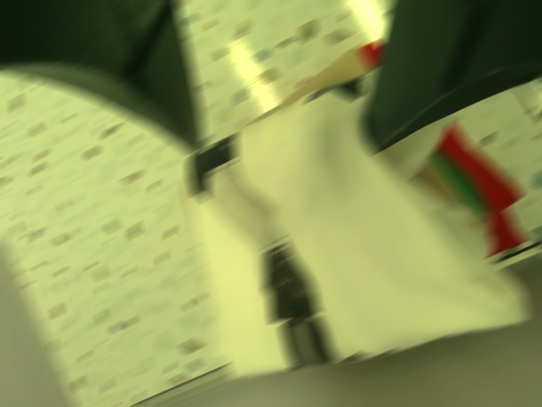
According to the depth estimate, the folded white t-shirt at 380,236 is 0.144 m from the camera.
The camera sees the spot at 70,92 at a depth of 0.476 m.
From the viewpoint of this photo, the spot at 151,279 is 0.446 m away.
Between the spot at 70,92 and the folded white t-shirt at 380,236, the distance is 0.502 m.
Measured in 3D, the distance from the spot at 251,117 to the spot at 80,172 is 0.276 m.
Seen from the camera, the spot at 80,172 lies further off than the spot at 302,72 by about 0.113 m.
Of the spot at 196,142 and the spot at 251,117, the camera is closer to the spot at 196,142.
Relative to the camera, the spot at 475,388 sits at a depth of 0.215 m.
